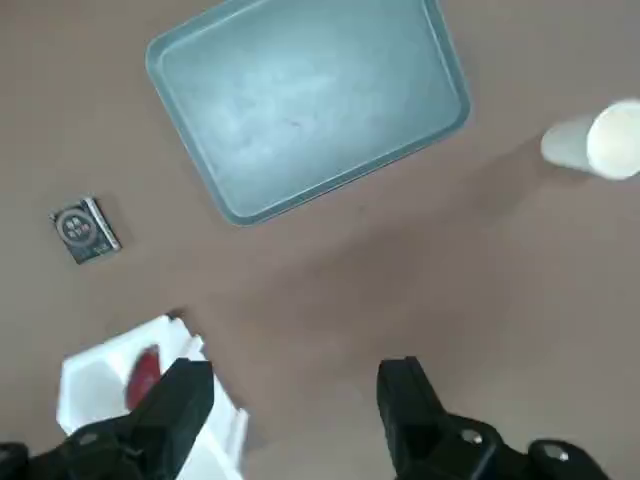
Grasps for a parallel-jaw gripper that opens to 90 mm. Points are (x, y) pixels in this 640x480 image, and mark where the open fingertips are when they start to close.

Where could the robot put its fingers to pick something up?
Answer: [[60, 242], [119, 221]]

